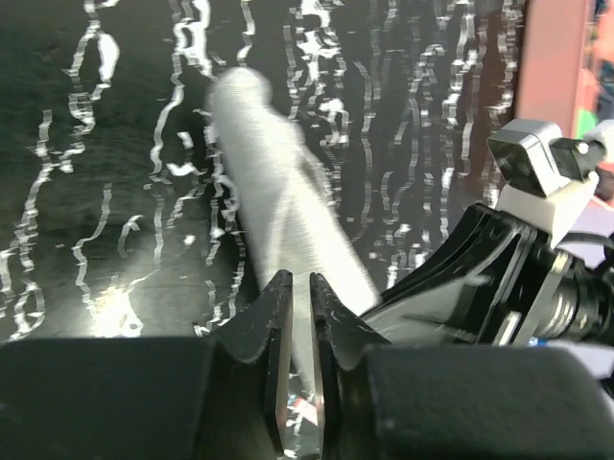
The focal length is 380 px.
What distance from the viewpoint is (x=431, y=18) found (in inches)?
16.26

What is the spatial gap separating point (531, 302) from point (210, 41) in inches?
10.42

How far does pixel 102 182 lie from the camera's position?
8.77 inches

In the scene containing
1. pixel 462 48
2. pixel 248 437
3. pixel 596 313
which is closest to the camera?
pixel 248 437

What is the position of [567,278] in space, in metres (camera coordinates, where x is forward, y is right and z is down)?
(0.230, 0.161, 0.028)

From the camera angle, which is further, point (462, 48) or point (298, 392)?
point (462, 48)

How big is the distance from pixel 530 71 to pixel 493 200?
200mm

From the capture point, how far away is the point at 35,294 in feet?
0.67

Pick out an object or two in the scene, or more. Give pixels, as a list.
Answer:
- napkin (278, 183)

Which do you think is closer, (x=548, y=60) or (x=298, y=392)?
(x=298, y=392)

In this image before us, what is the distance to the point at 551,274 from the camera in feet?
0.67

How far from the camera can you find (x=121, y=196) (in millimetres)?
229

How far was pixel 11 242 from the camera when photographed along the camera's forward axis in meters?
0.20

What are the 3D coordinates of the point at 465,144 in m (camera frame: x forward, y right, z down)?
(0.474, 0.200, -0.114)

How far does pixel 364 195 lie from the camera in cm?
36.3

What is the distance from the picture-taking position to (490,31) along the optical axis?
49.5 centimetres

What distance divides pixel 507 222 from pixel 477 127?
32.2 centimetres

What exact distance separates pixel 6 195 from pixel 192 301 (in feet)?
0.40
